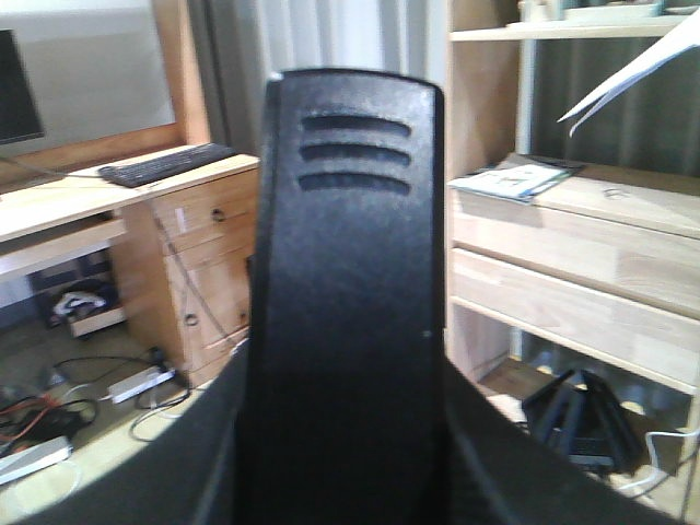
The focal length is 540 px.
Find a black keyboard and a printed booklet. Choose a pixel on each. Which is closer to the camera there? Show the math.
Black keyboard: pixel (165, 163), depth ~ 176.1 cm
Printed booklet: pixel (514, 179), depth ~ 123.5 cm
Comparison: 123.5 < 176.1
Closer: printed booklet
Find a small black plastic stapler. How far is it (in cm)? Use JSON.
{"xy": [582, 422], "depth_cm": 132.1}
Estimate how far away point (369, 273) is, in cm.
9.1
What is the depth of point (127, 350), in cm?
215.1
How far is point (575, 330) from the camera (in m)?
1.194
